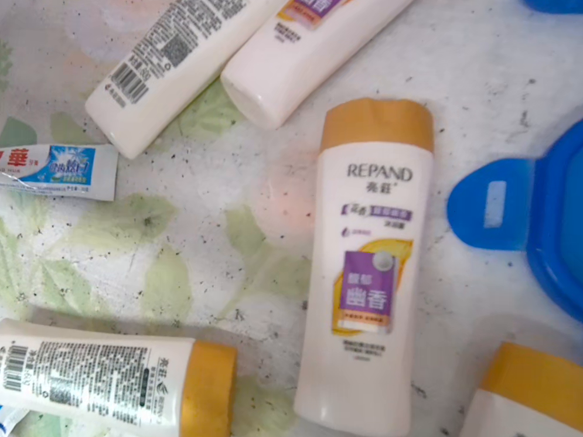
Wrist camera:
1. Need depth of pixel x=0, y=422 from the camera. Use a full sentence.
Measured from the camera, pixel x=0, y=422 is 6.0 in away.
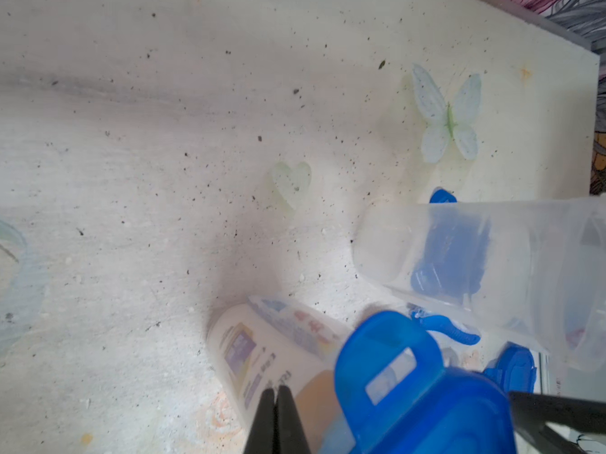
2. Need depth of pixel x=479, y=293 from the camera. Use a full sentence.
Measured from the camera, pixel x=479, y=293 is 6.8 in away.
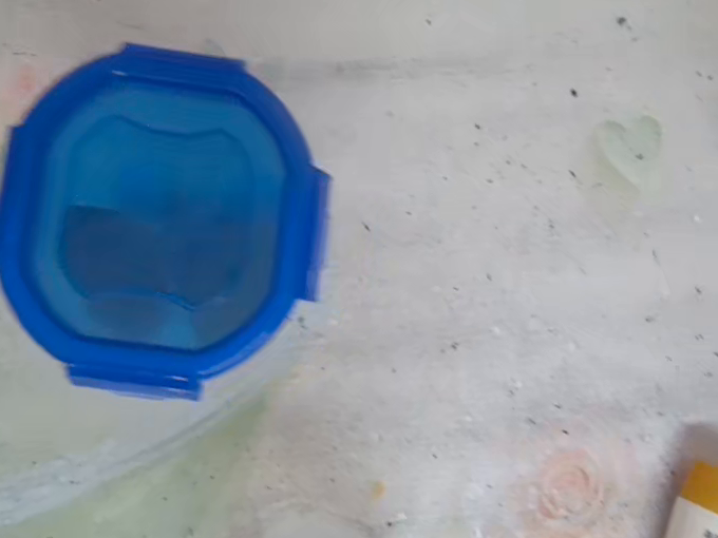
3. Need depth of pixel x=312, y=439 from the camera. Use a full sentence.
Measured from the camera, pixel x=312, y=439 is 12.9 in away.
